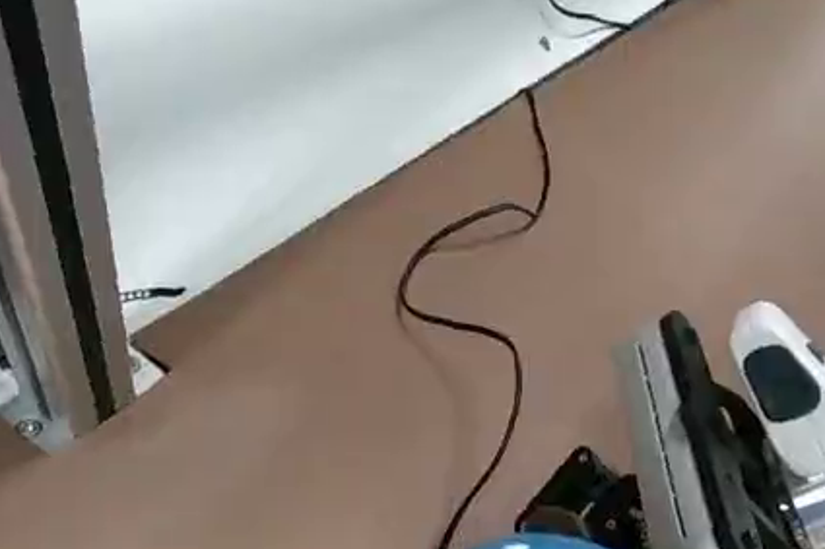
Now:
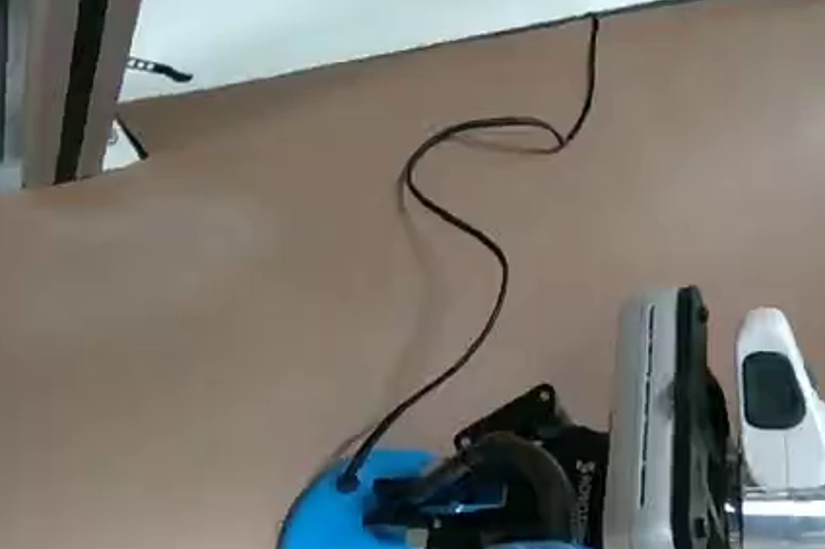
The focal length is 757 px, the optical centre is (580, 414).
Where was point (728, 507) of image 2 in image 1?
[783, 507]
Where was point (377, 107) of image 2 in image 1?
[356, 250]
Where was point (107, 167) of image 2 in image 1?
[139, 392]
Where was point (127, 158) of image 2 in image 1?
[153, 378]
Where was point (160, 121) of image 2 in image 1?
[170, 335]
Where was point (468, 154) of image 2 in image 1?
[451, 258]
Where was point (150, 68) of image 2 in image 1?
[147, 295]
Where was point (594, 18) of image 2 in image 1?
[528, 92]
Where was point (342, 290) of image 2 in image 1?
[375, 424]
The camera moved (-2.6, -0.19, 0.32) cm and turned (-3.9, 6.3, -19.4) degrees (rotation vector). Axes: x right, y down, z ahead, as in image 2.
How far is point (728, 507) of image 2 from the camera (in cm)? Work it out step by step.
In image 1: (783, 507)
Lens distortion: small
With the camera's turn undone = (783, 507) rotated by (3.9, -6.3, 19.4) degrees = (664, 501)
Disparity in x = 664 - 728 = -64 px
Pixels from centre = 664 - 580 = 84 px
Depth = (focal length * move right - pixels from centre * move ahead) / disparity = (757 * (-2.6) - 84 * 0.32) / (-64) = (-1968.2 - 26.88) / (-64) = -1995.08 / (-64) = 31.2 cm
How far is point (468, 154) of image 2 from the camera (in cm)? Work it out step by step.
In image 1: (451, 258)
Lens distortion: small
With the camera's turn undone = (451, 258) rotated by (3.9, -6.3, 19.4) degrees = (433, 150)
Disparity in x = 433 - 468 = -35 px
Pixels from centre = 433 - 580 = -147 px
Depth = (focal length * move right - pixels from centre * move ahead) / disparity = (757 * (-2.6) - (-147) * 0.32) / (-35) = (-1968.2 - (-47.04)) / (-35) = -1921.16 / (-35) = 54.9 cm
